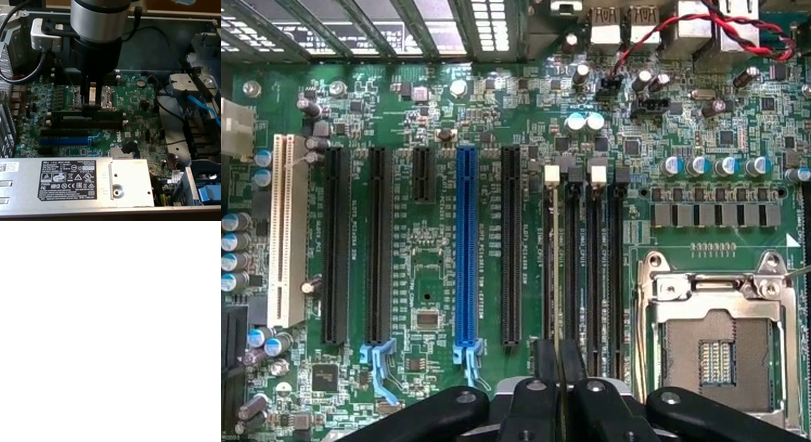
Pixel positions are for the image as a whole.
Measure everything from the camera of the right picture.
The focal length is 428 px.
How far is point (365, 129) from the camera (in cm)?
20.6
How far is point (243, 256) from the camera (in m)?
0.198
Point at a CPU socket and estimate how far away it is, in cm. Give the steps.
Pixel: (715, 345)
Edges: (640, 342), (797, 340)
Apparent size = sqrt((797 - 640)^2 + (342 - 340)^2) = 157 px
Real size: about 7.4 cm
Distance from the camera = focal length * real size / apparent size = 428 * 7.4 / 157 = 20.2 cm
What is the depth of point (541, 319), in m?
0.200
